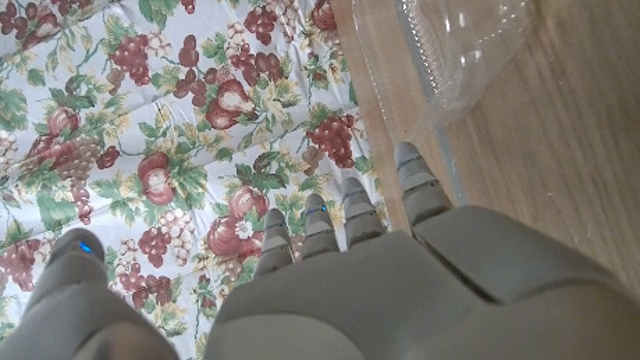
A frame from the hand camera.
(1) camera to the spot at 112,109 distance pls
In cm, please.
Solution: 55.2 centimeters
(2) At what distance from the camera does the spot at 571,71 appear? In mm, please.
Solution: 152 millimeters
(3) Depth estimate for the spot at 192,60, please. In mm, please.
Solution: 556 millimeters
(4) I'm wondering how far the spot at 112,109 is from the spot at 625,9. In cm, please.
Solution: 67.5 centimeters
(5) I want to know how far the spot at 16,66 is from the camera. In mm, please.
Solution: 515 millimeters
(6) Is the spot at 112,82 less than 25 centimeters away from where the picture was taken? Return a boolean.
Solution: false
